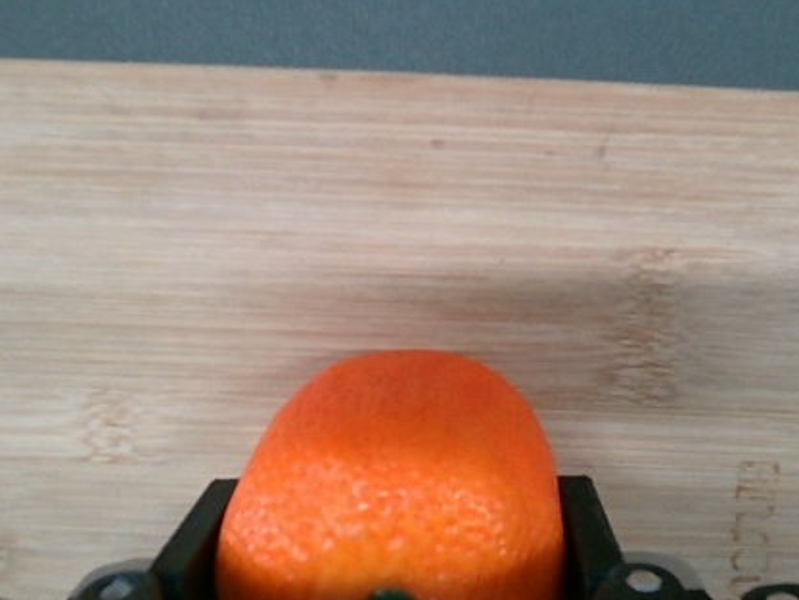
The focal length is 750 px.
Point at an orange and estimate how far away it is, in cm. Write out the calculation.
Location: (391, 560)
Edge pixels: (223, 531), (562, 531)
Span in pixels = 562 - 223 = 339 px
True span ≈ 5.7 cm
Distance = focal length · true span / span in pixels = 750 · 5.7 / 339 = 12.6 cm
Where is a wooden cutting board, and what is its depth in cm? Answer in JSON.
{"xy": [96, 263], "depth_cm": 16.5}
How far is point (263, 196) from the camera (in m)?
0.162
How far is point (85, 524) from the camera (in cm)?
17.7
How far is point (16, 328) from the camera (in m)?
0.168
